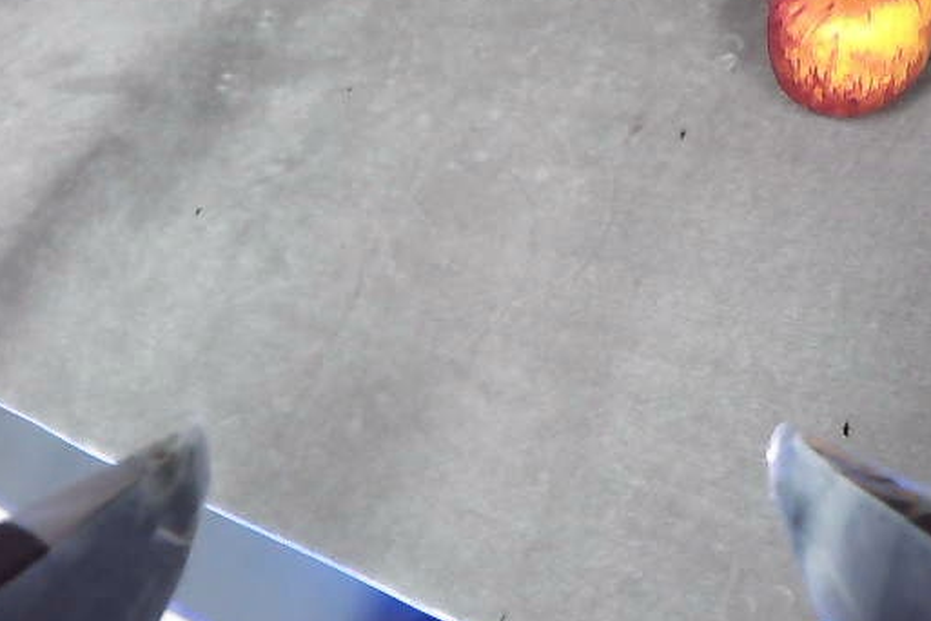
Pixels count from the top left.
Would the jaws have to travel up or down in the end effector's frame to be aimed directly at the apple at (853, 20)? up
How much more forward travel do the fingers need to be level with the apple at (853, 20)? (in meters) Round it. 0.24 meters
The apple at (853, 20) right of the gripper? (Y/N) Y
